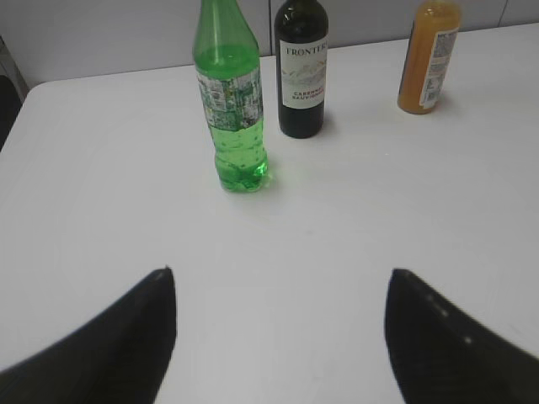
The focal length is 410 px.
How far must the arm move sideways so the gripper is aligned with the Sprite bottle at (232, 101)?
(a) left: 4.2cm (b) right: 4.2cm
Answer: (a) left: 4.2cm
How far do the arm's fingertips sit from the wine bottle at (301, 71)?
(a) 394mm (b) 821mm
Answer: (a) 394mm
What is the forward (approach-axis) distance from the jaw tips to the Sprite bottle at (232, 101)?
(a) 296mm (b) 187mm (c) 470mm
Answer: (a) 296mm
